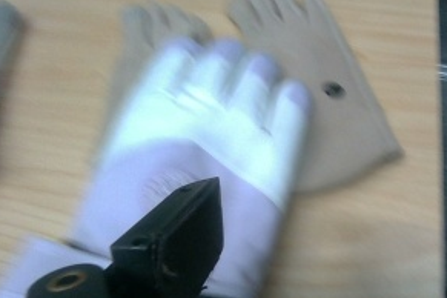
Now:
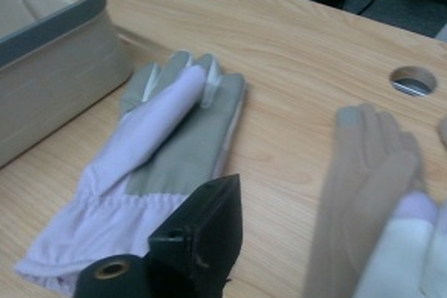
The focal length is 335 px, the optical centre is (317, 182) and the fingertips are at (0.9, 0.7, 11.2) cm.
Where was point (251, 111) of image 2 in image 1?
[32, 35]
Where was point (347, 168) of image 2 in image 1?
[132, 52]
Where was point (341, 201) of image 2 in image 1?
[130, 81]
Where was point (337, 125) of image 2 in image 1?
[123, 26]
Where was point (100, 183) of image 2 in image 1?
out of view
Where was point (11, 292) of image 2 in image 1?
out of view
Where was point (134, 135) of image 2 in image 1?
out of view
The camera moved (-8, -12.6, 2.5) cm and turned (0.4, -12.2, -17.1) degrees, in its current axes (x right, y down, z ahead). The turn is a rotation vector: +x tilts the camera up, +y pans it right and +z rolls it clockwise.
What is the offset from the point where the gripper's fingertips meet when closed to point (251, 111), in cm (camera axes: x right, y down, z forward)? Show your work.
In image 1: (32, 35)
Lens distortion: small
Corrected for the turn = (32, 35) rotated by (-0.4, 12.2, 17.1) degrees = (183, -2)
Disparity in y = -2 − 111 = -113 px
Pixels from centre = -2 − 182 = -184 px
Depth = (focal length × move down − pixels from centre × move ahead) ÷ disparity = (335 × (-12.6) − (-184) × 2.5) ÷ (-113) = (-4221 − (-460)) ÷ (-113) = -3761 ÷ (-113) = 33.3 cm
Right of the camera = (x − centre x) × depth ÷ focal length = (251 − 317) × 33.3 ÷ 335 = -6.6 cm
Down from the camera = (y − centre y) × depth ÷ focal length = (111 − 182) × 33.3 ÷ 335 = -7.1 cm
From the fingertips = (right, down, depth) − fingertips = (-6.6, -7.1, 33.3) − (0.9, 0.7, 11.2) = (-7.5, -7.8, 22.1) cm
Between the fingers? no
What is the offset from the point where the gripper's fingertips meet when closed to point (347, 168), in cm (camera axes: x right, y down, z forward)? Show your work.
In image 1: (132, 52)
Lens distortion: small
Corrected for the turn = (132, 52) rotated by (-0.4, 12.2, 17.1) degrees = (257, 29)
Disparity in y = 29 − 168 = -139 px
Pixels from centre = 29 − 182 = -153 px
Depth = (focal length × move down − pixels from centre × move ahead) ÷ disparity = (335 × (-12.6) − (-153) × 2.5) ÷ (-139) = (-4221 − (-382.5)) ÷ (-139) = -3838.5 ÷ (-139) = 27.6 cm
Right of the camera = (x − centre x) × depth ÷ focal length = (347 − 317) × 27.6 ÷ 335 = 2.5 cm
Down from the camera = (y − centre y) × depth ÷ focal length = (168 − 182) × 27.6 ÷ 335 = -1.2 cm
From the fingertips = (right, down, depth) − fingertips = (2.5, -1.2, 27.6) − (0.9, 0.7, 11.2) = (1.6, -1.9, 16.4) cm
Between the fingers? no
